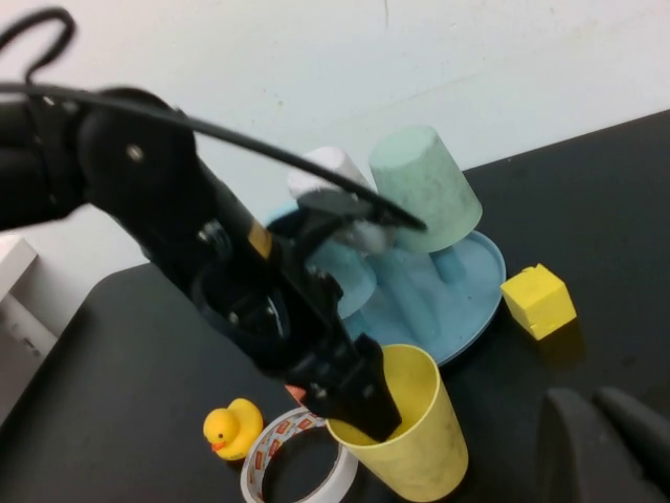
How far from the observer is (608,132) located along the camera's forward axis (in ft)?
2.003

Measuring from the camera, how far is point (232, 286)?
1.037 ft

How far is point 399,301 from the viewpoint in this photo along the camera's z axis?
490 millimetres

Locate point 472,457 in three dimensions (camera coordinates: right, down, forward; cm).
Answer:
(9.7, 13.2, 42.7)

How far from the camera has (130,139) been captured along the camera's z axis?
0.871 ft

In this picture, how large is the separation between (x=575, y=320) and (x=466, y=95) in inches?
10.45

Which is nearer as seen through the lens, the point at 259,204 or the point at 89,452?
the point at 89,452

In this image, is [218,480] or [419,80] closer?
[218,480]

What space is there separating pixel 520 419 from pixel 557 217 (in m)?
0.207

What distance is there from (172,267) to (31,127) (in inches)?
3.39

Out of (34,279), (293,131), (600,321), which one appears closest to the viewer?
(600,321)

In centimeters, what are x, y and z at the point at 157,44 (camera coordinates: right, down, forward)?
(-17.3, -22.1, 65.1)

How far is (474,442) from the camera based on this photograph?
1.424 ft

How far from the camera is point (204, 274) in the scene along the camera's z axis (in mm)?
308

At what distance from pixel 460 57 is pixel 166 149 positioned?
41.0 centimetres

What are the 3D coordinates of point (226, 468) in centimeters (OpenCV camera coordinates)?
(-8.3, 17.2, 52.3)

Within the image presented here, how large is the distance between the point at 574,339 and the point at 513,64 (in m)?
0.279

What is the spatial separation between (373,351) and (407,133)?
0.618 feet

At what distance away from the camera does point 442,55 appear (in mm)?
604

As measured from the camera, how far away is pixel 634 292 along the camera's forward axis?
18.18 inches

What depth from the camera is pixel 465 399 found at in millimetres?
463

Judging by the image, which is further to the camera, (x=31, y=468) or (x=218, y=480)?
(x=31, y=468)

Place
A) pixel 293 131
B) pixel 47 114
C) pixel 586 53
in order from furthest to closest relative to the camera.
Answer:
1. pixel 293 131
2. pixel 586 53
3. pixel 47 114
